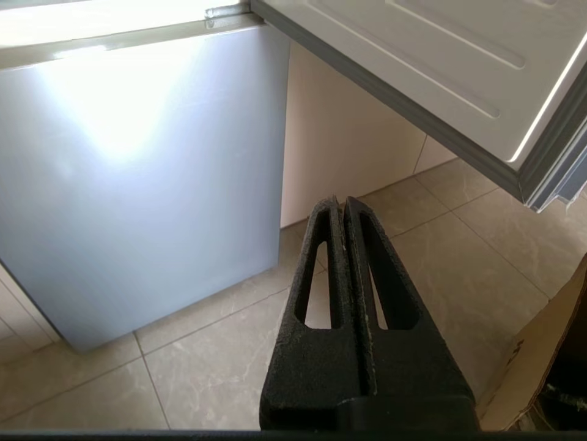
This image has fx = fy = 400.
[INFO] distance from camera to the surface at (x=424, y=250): 1.39 meters
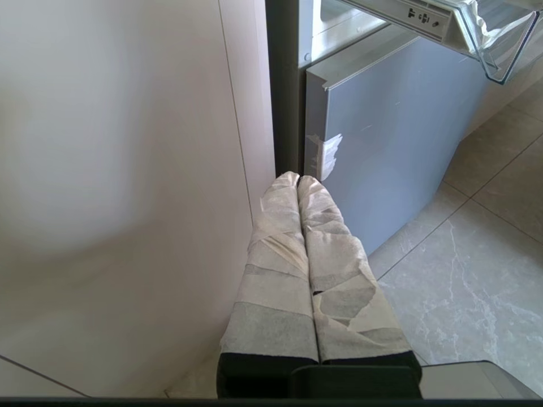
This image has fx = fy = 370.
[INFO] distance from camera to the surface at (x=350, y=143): 0.65 meters
